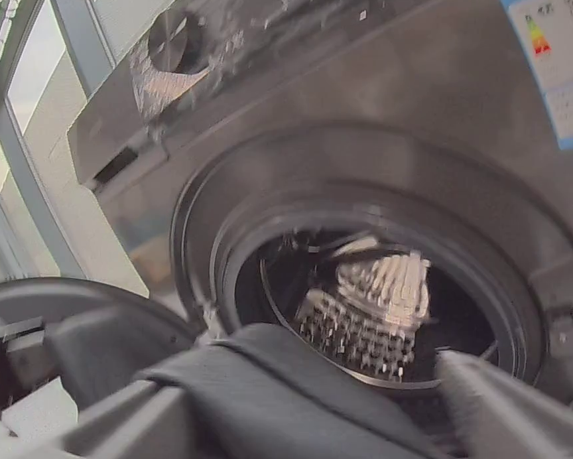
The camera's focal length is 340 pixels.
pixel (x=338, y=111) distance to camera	226 millimetres.
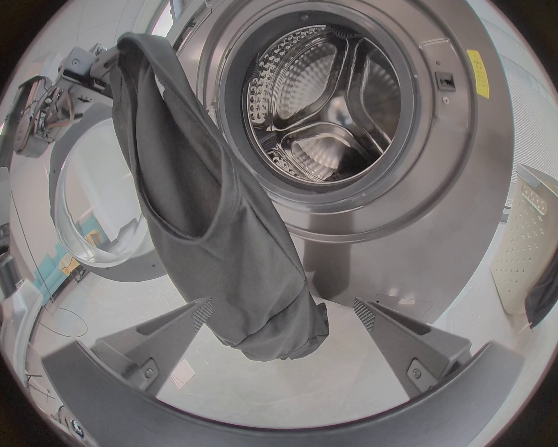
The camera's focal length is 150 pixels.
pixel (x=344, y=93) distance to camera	317 millimetres.
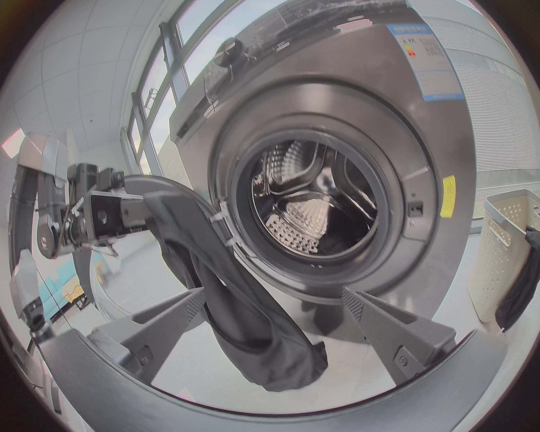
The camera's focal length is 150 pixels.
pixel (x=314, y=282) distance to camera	311 millimetres.
